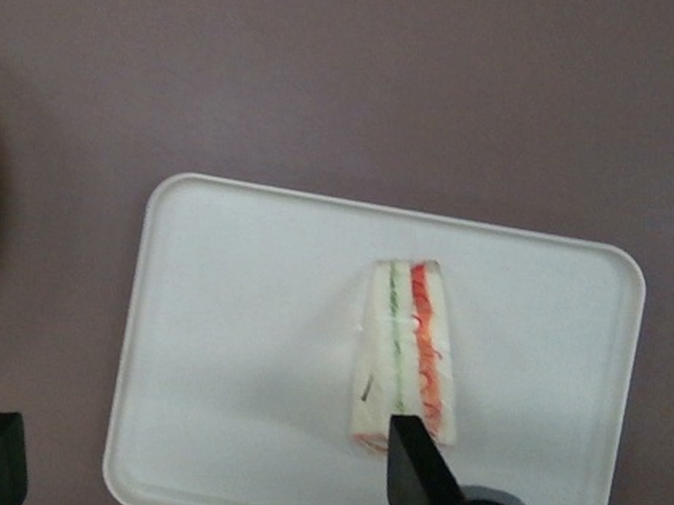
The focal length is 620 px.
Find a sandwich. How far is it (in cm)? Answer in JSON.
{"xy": [403, 354], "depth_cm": 45.1}
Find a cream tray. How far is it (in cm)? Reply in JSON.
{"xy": [239, 360], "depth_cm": 48.2}
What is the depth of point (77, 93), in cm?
49.6
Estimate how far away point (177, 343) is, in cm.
48.5
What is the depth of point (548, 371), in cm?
46.2
